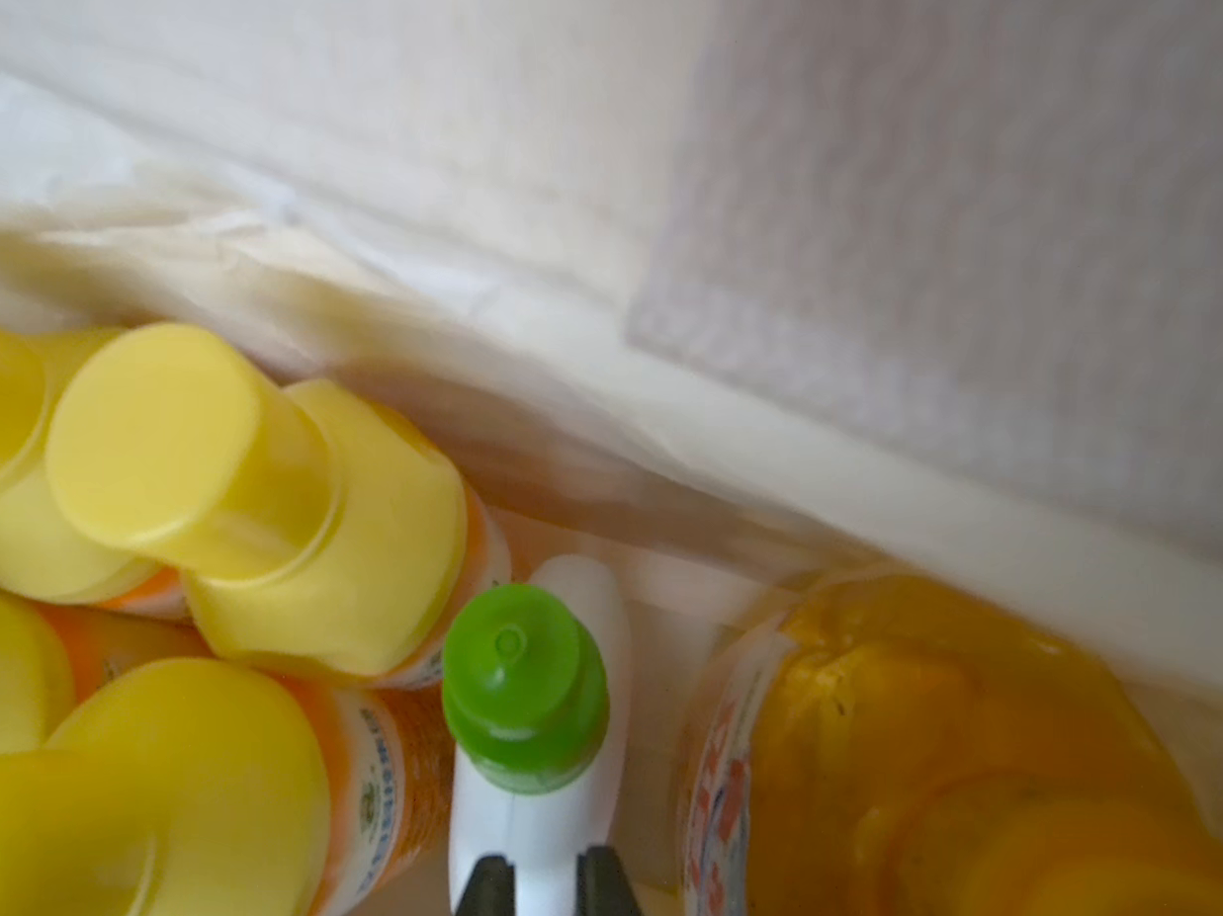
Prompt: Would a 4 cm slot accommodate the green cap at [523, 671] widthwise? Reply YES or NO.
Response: YES

